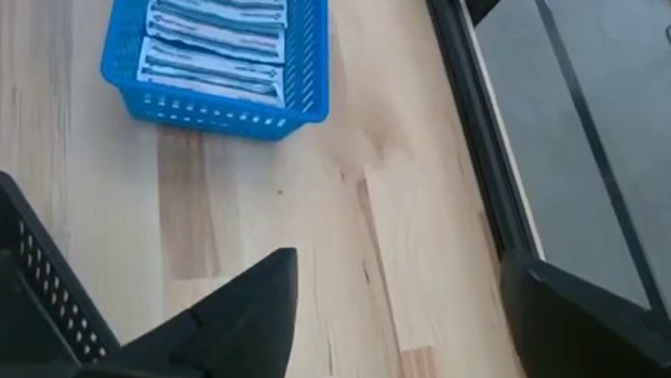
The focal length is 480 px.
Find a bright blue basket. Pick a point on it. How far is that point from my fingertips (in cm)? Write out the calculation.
Where the fingertips would meet: pixel (402, 267), depth ≈ 10.9 cm
Bright blue basket: pixel (218, 27), depth ≈ 32.1 cm
Forward = object depth − fingertip depth = 32.1 − 10.9 = 21.2 cm
Right of the fingertips ≈ -10.2 cm
Down from the fingertips ≈ -12.4 cm
Straight-line distance = √(forward² + right² + down²) = √(21.2² + (-10.2)² + (-12.4)²) = 26.6 cm
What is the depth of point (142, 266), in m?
0.25
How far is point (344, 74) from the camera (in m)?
0.35
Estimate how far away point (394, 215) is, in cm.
32.5
